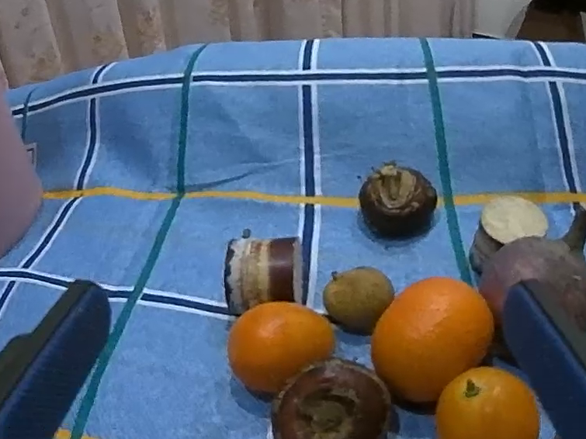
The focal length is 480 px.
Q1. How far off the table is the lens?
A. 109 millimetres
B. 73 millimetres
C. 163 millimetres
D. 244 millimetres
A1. C

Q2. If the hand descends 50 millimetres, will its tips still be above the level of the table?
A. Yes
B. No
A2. A

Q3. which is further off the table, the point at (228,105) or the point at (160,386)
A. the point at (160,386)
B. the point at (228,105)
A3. B

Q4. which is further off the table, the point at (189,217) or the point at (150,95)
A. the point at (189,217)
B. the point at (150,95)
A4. B

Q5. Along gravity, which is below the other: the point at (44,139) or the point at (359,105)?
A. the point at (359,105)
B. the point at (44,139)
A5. B

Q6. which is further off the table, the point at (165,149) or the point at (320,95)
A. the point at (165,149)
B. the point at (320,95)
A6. B

